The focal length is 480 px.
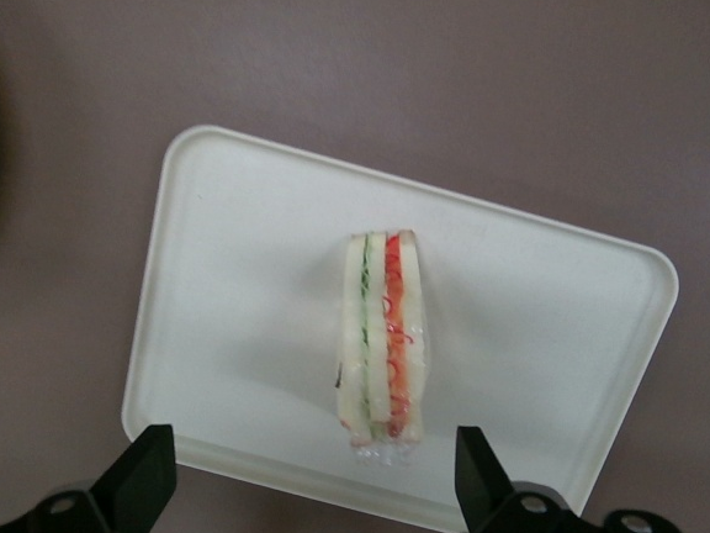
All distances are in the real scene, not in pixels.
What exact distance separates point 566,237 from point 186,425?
328 mm

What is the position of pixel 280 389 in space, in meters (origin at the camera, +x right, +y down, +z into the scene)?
(-0.059, 0.097, 0.376)

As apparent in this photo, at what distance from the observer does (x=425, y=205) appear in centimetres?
34.4

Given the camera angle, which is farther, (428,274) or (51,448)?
(51,448)

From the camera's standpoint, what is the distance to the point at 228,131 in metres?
0.336

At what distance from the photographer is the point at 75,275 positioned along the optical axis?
14.41 inches

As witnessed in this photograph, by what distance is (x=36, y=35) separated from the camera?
334 mm

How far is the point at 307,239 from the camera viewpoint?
352mm

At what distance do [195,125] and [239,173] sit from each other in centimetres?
4.6

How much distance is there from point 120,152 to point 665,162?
38.6 cm

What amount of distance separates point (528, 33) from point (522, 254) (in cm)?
14.9

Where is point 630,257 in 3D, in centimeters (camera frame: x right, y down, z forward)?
(19.9, -0.7, 34.4)

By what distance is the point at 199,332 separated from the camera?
0.370 m

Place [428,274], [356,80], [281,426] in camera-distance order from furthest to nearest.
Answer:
[281,426]
[428,274]
[356,80]

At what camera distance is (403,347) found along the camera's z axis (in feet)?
0.981

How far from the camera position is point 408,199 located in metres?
0.344

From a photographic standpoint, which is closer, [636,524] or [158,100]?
[636,524]

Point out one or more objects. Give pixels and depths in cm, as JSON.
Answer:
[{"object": "sandwich", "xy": [386, 342], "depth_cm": 30.0}, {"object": "tray", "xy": [240, 286], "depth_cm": 36.1}]
